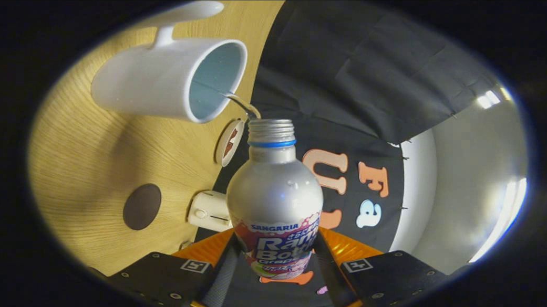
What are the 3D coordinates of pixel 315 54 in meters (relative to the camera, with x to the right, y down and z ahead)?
(0.177, -0.498, 0.610)

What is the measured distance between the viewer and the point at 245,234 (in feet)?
0.32

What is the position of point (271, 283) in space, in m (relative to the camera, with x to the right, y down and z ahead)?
(-0.010, 0.708, 0.595)

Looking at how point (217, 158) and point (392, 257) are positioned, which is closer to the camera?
point (392, 257)

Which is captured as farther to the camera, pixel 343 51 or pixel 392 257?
pixel 343 51

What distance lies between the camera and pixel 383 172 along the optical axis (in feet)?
2.98

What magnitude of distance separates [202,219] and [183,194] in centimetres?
11.1

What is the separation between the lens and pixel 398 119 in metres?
0.81

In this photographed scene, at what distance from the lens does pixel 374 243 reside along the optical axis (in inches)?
29.99

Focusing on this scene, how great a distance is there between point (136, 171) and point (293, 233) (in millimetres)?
197

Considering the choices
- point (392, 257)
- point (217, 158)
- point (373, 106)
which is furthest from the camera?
point (373, 106)

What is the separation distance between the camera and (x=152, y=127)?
16.9 cm

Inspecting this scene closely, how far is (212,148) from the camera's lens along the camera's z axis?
48.1 cm

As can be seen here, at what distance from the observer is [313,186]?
99 millimetres

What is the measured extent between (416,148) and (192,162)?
2.04m

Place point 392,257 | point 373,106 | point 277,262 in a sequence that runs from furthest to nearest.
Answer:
point 373,106 > point 277,262 > point 392,257

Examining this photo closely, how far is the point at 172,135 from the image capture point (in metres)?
0.23

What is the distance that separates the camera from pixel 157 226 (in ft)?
0.83

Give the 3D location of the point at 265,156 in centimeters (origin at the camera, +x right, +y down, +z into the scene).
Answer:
(-0.5, 0.2, 9.5)

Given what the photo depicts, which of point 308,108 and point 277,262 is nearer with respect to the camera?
point 277,262

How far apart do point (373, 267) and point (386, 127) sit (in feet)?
3.49

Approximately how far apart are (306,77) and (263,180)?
795mm

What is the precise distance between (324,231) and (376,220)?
0.96 meters
